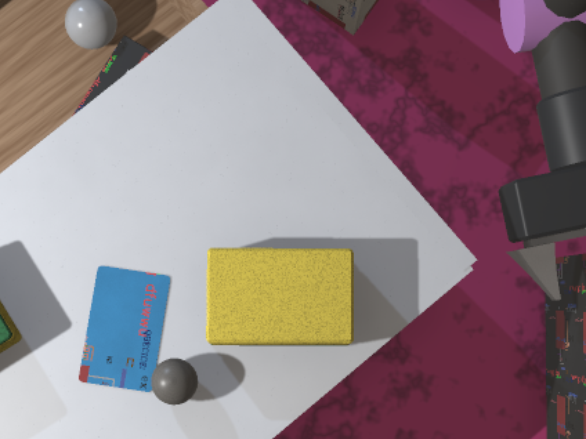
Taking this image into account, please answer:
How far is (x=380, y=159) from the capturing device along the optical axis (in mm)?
723

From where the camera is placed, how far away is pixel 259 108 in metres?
0.73

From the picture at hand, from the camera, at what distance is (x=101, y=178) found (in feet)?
2.35

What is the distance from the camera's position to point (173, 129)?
2.375 feet

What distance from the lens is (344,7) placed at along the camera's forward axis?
0.92m

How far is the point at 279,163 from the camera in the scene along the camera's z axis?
2.365ft

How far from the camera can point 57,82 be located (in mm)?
829

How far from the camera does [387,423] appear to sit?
2.938 ft

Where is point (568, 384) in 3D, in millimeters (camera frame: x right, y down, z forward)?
(236, 141, 823)

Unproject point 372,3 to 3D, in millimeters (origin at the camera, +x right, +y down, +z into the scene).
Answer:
(76, -208, 948)
